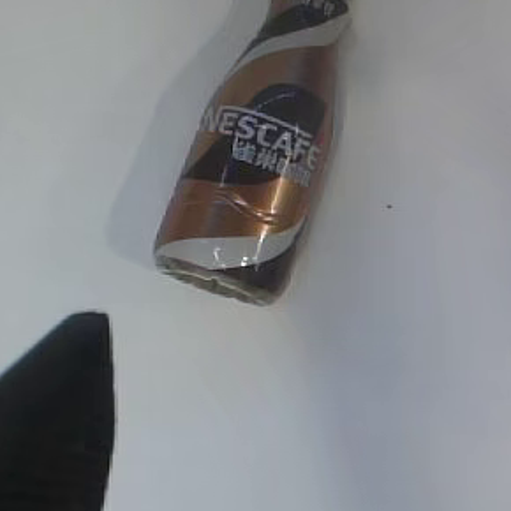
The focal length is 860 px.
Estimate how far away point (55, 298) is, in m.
0.38
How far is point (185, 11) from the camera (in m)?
0.42
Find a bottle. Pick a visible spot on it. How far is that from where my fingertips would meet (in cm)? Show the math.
Where the fingertips would meet: at (328, 371), depth ≈ 12.0 cm
Bottle: at (249, 189), depth ≈ 34.4 cm
Forward = object depth - fingertip depth = 34.4 - 12.0 = 22.4 cm
Right of the fingertips ≈ -2.7 cm
Down from the fingertips ≈ -1.3 cm
Straight-line distance = √(forward² + right² + down²) = √(22.4² + (-2.7)² + (-1.3)²) = 22.6 cm
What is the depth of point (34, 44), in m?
0.40
